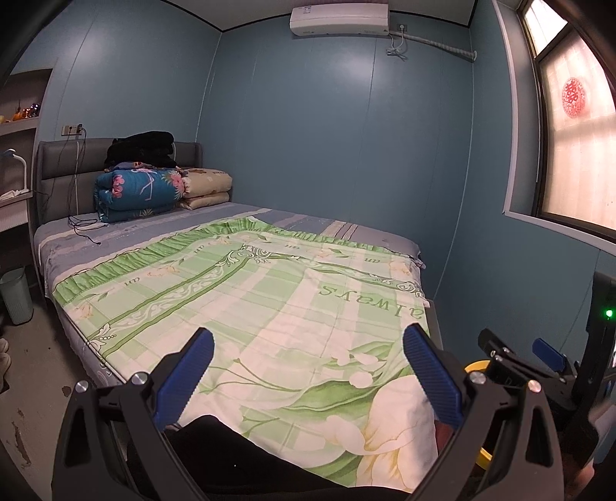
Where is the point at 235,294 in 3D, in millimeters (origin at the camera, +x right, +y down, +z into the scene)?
(-207, 92, 652)

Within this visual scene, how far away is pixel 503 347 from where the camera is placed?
0.135 m

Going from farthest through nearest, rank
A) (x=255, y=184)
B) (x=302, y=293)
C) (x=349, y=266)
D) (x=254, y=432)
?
1. (x=255, y=184)
2. (x=349, y=266)
3. (x=302, y=293)
4. (x=254, y=432)

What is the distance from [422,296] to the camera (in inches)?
31.13

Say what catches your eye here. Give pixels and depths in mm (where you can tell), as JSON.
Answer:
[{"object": "black cable", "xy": [82, 227]}, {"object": "green floral quilt", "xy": [269, 301], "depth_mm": 645}, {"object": "pale green bin", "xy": [15, 296]}]

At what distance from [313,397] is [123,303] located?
0.527 metres

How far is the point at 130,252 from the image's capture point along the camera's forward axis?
0.783 meters

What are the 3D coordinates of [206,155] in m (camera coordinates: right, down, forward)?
(-1.116, -1.176, 2.252)

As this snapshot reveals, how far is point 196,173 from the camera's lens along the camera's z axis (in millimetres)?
1776

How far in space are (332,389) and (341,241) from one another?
88.5cm

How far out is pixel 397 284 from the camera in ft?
2.768

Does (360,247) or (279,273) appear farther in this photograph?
(360,247)

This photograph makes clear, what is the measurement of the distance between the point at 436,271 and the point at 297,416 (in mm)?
1803

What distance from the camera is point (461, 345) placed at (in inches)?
38.44

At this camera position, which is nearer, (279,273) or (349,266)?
(279,273)

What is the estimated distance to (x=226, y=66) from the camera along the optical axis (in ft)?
6.083

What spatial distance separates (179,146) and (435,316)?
2.848m

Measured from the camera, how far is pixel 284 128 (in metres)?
1.879
